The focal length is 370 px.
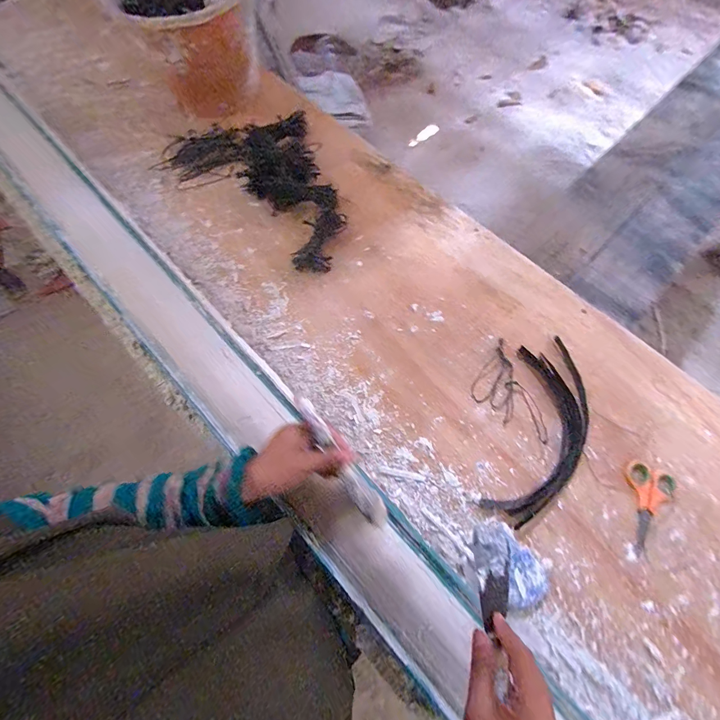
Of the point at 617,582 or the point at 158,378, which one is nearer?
the point at 617,582

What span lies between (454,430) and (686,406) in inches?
13.84

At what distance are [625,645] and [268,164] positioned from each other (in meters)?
0.921

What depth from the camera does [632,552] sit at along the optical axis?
0.480 m

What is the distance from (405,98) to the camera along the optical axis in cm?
201.1

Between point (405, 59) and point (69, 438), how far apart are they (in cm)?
251.3

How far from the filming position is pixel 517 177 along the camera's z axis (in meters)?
1.753

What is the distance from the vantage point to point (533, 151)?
182.7cm

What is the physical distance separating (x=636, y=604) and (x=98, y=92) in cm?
135.5

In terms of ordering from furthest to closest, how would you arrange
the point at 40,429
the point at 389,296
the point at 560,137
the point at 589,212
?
the point at 560,137 > the point at 40,429 > the point at 589,212 > the point at 389,296

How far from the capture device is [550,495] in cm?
49.9

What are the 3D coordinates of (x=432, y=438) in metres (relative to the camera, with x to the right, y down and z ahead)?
(0.106, 0.115, 0.539)

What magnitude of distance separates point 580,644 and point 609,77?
2.654 m

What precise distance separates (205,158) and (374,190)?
34.9 centimetres

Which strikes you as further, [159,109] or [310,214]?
[159,109]

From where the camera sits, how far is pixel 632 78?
196.4 centimetres

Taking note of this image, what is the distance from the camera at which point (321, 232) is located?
0.662 meters

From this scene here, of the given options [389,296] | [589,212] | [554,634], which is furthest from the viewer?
[589,212]

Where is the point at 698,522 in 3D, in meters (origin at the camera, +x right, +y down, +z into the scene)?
(0.457, 0.219, 0.496)

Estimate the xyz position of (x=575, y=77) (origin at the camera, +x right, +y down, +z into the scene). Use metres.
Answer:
(1.186, -1.549, 2.018)

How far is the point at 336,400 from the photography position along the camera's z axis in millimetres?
561

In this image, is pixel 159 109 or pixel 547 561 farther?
pixel 159 109

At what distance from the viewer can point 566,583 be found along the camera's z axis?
18.48 inches
